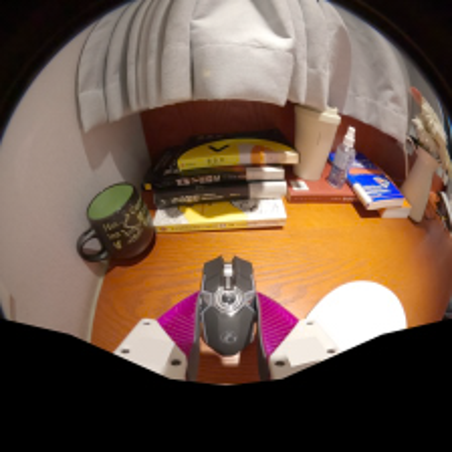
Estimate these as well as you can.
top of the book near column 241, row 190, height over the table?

Its top is 5.6 centimetres up.

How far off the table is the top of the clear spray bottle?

It reaches 15.3 centimetres.

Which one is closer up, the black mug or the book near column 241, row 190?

That's the black mug.

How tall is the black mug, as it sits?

It's 9.9 centimetres tall.

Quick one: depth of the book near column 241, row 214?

It's about 27.4 centimetres away.

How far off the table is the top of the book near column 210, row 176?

It reaches 7.6 centimetres.

